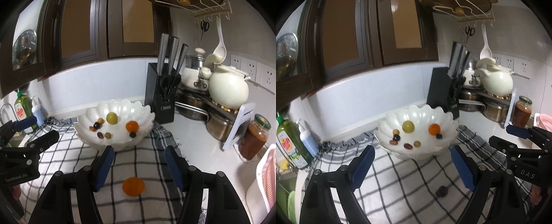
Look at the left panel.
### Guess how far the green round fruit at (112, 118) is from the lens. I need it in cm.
40.1 cm

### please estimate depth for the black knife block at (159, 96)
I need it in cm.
37.3 cm

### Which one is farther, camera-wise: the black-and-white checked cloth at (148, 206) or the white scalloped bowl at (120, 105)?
The white scalloped bowl

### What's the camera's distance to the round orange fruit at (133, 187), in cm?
18.0 cm

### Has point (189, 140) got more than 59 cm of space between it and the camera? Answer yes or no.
No

